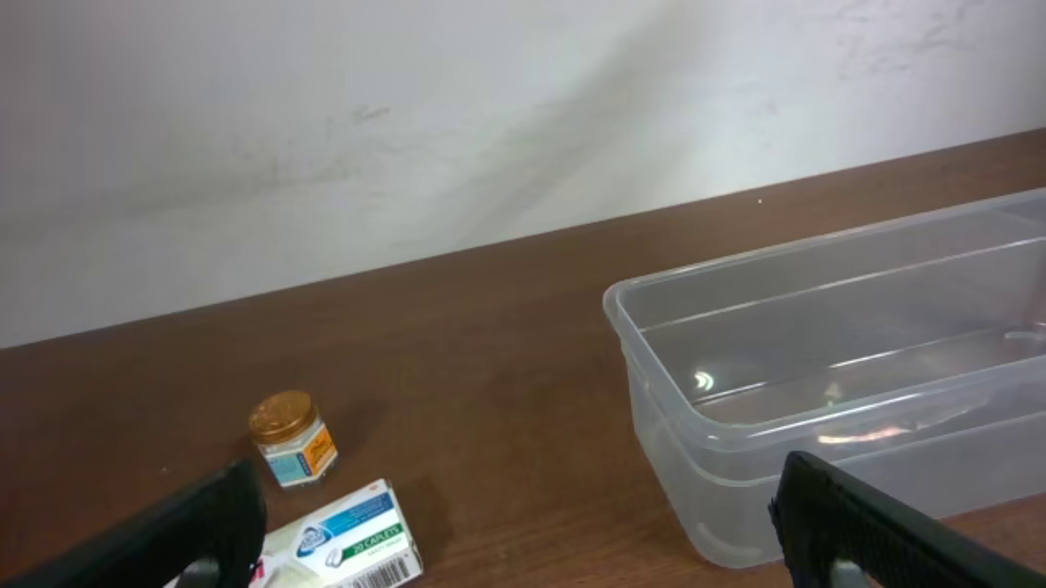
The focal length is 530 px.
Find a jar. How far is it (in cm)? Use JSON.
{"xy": [288, 430], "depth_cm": 31.3}
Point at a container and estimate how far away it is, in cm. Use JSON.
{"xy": [844, 345], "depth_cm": 34.7}
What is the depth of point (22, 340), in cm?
57.3
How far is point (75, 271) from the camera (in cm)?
55.0
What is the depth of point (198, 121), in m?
0.509
